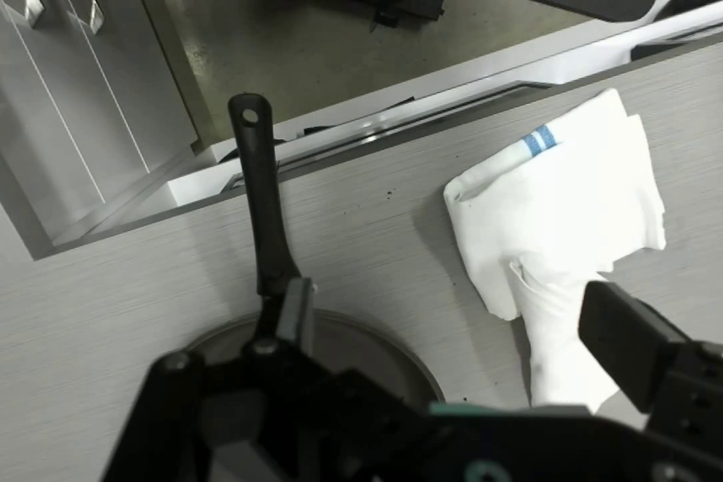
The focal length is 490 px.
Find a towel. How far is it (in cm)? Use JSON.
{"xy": [555, 208], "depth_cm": 46.3}
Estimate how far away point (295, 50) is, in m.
1.33
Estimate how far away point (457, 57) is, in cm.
135.1
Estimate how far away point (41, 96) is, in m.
0.63
